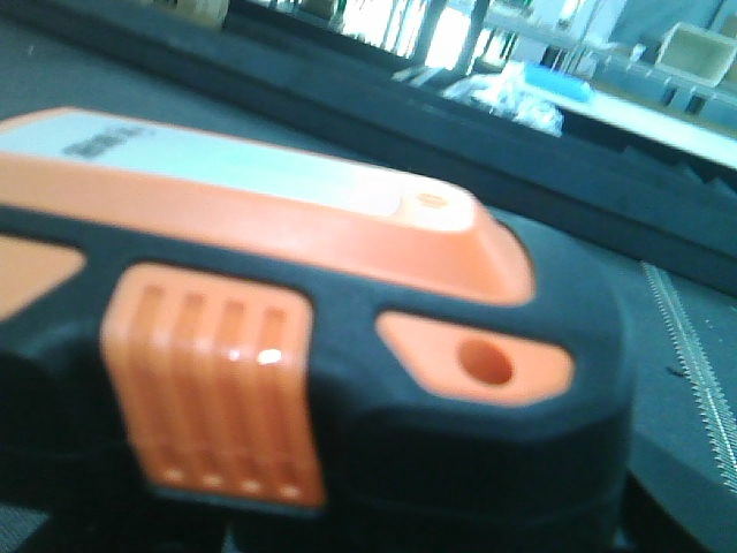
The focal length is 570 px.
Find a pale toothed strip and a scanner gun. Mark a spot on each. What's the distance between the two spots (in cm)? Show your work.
Pale toothed strip: at (691, 368), depth: about 46.2 cm
Scanner gun: at (289, 345), depth: about 6.0 cm
Offset across the image: about 28.0 cm
Depth offset = 46.2 - 6.0 = 40.2 cm
Straight-line distance = sqrt(offset across the image^2 + depth offset^2) = sqrt(28.0^2 + 40.2^2) = 49.0 cm
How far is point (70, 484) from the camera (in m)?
0.068
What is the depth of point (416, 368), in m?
0.060
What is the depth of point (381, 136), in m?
0.670
